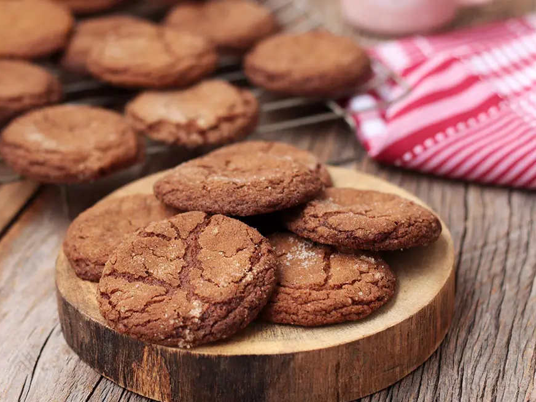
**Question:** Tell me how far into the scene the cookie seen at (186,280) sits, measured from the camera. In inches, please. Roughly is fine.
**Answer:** Roughly 18 in.

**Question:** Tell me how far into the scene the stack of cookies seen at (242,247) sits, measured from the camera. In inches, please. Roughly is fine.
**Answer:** Roughly 19 in.

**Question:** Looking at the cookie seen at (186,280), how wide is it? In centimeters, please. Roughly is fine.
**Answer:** The cookie seen at (186,280): about 7 cm.

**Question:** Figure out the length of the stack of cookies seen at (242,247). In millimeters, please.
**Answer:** Approximately 156 mm.

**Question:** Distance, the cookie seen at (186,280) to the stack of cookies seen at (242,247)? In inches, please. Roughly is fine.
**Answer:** Just about 1 in.

